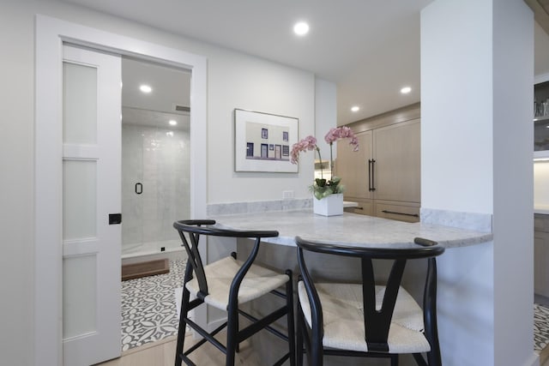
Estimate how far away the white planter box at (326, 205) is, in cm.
175.1
